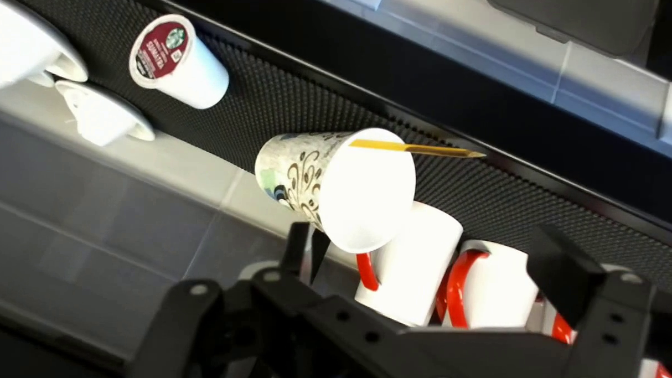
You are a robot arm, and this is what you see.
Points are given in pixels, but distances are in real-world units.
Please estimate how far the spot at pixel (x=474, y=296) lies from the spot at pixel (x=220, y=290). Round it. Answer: 37 centimeters.
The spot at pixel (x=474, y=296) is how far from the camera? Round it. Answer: 42 centimeters.
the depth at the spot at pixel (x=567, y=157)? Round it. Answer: 27 centimeters.
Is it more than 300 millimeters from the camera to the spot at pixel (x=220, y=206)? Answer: Yes.
